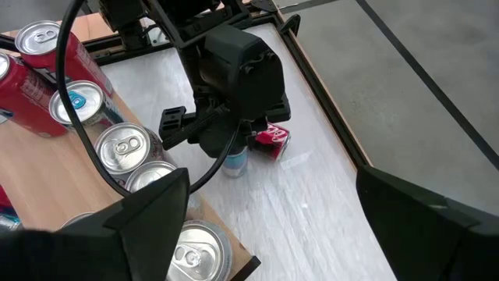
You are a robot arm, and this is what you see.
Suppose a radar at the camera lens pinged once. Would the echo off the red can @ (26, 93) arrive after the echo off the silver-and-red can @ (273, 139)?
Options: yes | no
no
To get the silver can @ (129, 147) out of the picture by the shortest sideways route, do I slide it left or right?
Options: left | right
left
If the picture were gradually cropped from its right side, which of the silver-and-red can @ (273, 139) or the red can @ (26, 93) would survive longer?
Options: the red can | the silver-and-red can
the red can
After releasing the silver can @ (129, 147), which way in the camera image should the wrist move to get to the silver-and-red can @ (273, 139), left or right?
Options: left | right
right
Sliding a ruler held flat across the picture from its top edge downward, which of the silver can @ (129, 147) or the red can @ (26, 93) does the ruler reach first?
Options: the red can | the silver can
the red can
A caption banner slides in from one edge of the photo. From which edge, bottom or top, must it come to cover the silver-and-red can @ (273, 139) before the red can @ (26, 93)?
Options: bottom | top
bottom
